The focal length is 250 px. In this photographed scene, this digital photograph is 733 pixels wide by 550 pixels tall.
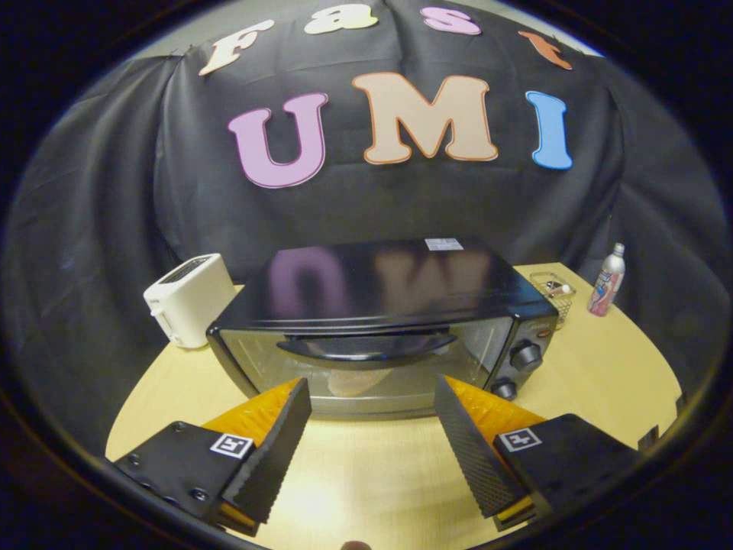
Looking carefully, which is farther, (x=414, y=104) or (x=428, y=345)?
(x=414, y=104)

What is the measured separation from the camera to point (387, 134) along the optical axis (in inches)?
21.16

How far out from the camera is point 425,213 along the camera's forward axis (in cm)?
64.4

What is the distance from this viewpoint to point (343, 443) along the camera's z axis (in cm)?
24.4

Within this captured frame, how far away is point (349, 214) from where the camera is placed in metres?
0.658

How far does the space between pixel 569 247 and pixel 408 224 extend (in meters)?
0.596

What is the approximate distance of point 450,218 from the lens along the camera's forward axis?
0.647m

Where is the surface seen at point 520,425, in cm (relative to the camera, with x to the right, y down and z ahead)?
(6.4, 7.2, 7.1)

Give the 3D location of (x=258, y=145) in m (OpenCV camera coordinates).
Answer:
(-0.303, -0.417, 0.563)

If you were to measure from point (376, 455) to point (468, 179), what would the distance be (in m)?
0.703

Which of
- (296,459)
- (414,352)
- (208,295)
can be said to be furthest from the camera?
(208,295)

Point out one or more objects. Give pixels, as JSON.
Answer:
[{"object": "table", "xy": [368, 473]}]

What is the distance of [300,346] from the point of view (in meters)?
0.186

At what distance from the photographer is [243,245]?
71.9 centimetres

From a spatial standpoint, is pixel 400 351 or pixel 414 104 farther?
pixel 414 104

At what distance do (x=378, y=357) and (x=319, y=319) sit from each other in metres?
0.061

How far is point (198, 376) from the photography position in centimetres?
34.7

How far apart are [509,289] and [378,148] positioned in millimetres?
528
